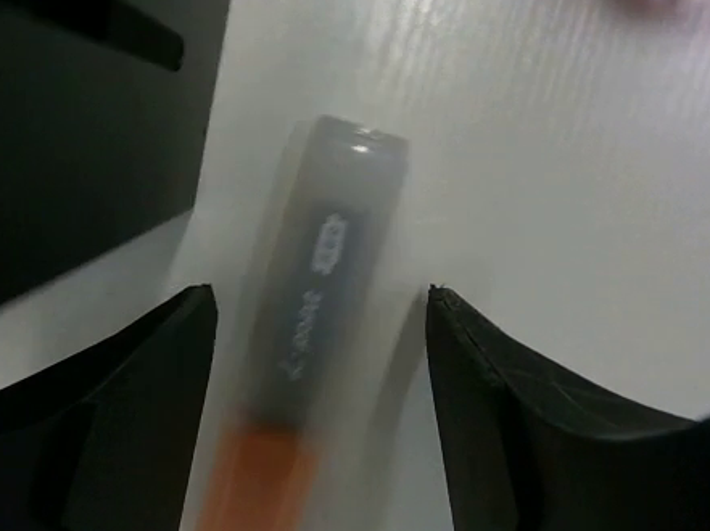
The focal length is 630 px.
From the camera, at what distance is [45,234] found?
8.0cm

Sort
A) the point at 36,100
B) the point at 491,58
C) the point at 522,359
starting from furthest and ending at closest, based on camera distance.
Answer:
the point at 491,58 > the point at 522,359 > the point at 36,100

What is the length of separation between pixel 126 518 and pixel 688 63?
0.484ft

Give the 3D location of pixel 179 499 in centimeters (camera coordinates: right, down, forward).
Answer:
(-3.4, 4.5, 12.3)

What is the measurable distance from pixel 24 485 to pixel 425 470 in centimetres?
11.7

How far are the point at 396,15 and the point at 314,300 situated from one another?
6.9 centimetres

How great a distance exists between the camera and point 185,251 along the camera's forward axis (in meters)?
0.151

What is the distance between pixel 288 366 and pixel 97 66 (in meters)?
0.089

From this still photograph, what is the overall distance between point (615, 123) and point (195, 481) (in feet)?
0.447

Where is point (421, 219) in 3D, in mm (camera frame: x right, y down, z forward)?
(16, -11, 151)

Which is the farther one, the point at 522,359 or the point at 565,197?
the point at 565,197

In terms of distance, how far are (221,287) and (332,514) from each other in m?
0.066

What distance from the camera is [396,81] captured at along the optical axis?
0.144 meters

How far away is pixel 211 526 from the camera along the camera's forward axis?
15.3 cm

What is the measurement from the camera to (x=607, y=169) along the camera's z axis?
149 mm

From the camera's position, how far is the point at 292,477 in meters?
0.151

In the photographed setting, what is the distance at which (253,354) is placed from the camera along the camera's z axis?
0.509ft

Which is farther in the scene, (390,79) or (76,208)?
(390,79)

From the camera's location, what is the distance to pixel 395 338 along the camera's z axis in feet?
0.515

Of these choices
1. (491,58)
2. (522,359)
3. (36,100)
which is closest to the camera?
(36,100)

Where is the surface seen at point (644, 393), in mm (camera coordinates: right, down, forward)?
(73, 32, 161)

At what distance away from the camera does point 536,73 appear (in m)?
0.144
